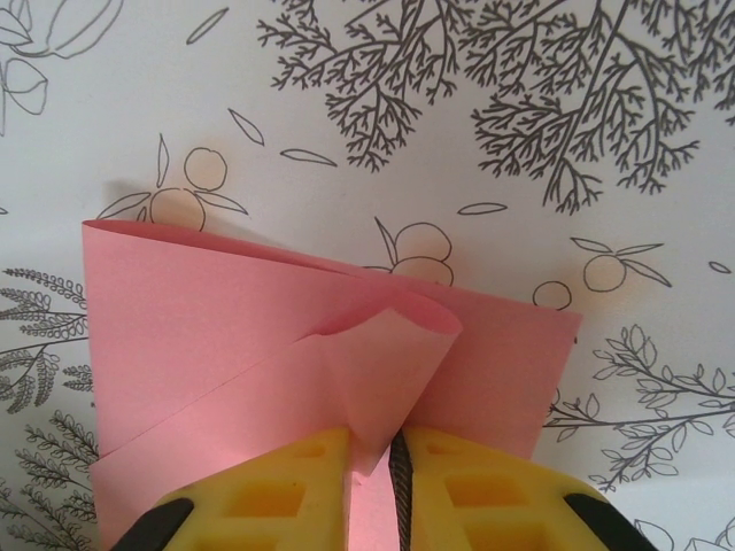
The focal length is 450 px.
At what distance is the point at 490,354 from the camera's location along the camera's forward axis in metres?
0.08

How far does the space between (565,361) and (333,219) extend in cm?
4.9

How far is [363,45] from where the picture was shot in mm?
70

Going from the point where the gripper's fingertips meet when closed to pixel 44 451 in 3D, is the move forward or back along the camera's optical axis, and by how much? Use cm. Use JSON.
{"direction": "forward", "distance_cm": 2.0}

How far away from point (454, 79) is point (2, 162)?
0.09 meters

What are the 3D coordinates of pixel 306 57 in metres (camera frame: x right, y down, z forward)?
(-0.011, -0.035, 0.072)

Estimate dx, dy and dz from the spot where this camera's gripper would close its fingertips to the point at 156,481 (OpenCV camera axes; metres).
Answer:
(-0.053, 0.015, 0.015)

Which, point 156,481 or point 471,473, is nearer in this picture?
point 471,473

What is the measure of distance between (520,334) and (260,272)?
0.05 meters

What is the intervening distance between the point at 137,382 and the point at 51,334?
0.02 meters

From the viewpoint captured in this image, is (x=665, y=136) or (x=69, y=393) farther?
(x=69, y=393)

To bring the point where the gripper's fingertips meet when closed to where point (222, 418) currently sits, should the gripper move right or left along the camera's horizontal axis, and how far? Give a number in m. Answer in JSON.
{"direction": "left", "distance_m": 0.033}

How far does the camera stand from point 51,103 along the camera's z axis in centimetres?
8.3

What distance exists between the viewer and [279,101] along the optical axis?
0.247 ft

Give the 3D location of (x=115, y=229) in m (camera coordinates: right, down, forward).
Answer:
(-0.050, -0.009, 0.087)

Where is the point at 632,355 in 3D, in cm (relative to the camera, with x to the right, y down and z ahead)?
(4.6, 1.4, 7.8)

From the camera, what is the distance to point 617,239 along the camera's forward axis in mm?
72

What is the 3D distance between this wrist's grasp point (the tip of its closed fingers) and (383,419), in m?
0.008

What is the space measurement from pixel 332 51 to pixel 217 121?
0.02 metres

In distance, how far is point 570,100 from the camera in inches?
2.65

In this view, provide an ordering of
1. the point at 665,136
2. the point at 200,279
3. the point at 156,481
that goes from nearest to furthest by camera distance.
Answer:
1. the point at 665,136
2. the point at 200,279
3. the point at 156,481

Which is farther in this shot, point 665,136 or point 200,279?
point 200,279

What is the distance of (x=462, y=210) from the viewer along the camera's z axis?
7.5cm

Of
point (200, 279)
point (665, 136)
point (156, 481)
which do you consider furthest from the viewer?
point (156, 481)

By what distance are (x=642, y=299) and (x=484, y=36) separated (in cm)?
5.0

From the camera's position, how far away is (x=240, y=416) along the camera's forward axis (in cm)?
9.5

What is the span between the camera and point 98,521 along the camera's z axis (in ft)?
0.39
